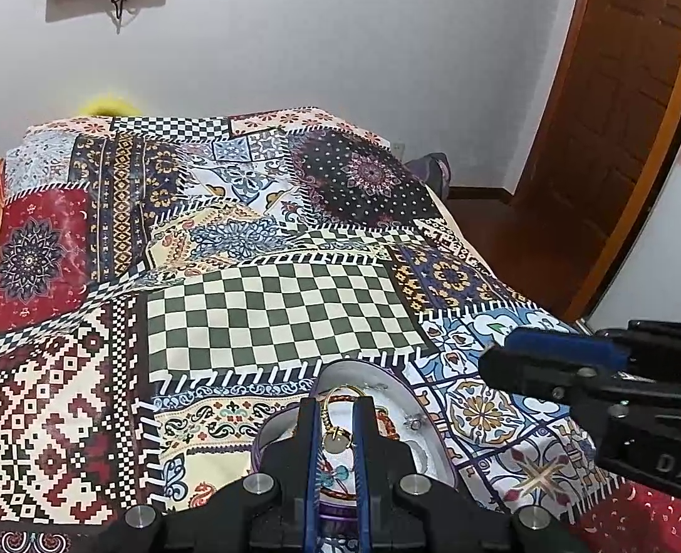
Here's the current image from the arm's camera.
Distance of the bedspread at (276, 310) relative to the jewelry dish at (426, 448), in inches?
Roughly 5.8 in in a straight line.
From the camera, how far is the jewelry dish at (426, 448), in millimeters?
The jewelry dish at (426, 448) sits about 183 mm away.
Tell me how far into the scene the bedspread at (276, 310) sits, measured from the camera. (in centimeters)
Roughly 28.0 cm.
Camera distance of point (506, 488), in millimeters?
Looks like 192 mm.
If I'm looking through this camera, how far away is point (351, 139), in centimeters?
I'd say 72.6 cm.
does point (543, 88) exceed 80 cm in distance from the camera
Yes
